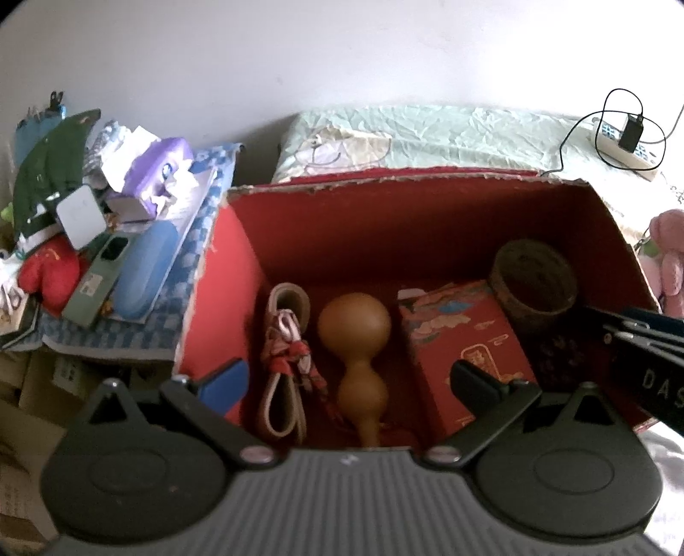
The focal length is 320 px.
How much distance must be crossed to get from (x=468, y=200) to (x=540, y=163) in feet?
1.000

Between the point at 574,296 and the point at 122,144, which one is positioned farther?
the point at 122,144

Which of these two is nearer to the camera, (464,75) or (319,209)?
(319,209)

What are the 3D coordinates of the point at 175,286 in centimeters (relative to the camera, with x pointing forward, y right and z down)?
(37.3, -22.7, -0.2)

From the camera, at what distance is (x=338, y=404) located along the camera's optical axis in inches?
9.22

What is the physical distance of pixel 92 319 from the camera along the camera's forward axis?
335 mm

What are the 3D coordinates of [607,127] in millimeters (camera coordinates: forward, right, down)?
(452, 533, -336)

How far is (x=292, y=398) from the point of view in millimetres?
228

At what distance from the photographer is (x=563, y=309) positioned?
0.224 metres

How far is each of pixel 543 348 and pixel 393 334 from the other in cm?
13.6

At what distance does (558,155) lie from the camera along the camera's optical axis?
1.414ft

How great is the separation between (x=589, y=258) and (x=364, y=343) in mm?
203

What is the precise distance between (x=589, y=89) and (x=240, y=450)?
794 millimetres

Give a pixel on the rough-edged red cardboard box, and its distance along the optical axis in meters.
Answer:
(222, 291), 0.210 meters

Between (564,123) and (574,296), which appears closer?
(574,296)

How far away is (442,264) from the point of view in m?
0.284

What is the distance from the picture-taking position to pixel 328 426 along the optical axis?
0.783ft

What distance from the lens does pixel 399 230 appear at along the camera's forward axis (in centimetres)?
25.3
